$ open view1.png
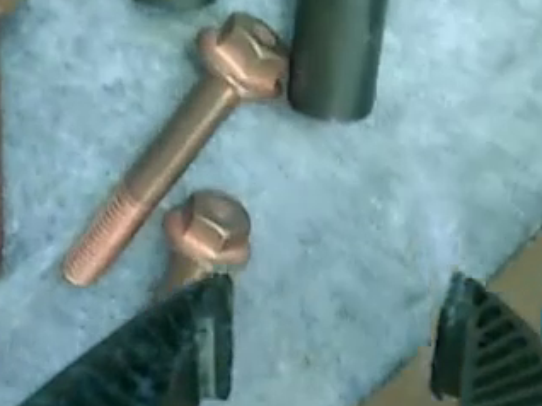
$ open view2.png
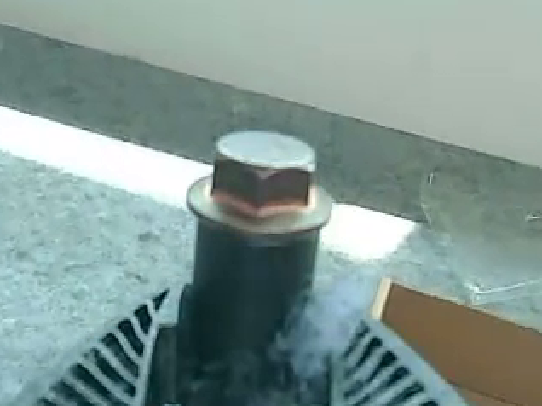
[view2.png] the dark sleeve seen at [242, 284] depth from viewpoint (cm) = 11
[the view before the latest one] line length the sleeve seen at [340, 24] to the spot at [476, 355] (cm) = 7
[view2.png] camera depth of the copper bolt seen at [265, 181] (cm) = 10
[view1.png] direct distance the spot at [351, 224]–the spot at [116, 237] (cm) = 5
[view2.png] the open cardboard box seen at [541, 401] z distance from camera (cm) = 35
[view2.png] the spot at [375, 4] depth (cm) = 49
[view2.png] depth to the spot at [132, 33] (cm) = 55
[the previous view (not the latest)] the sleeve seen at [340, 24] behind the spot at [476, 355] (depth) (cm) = 4
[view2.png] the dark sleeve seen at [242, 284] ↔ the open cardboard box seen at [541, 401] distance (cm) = 29
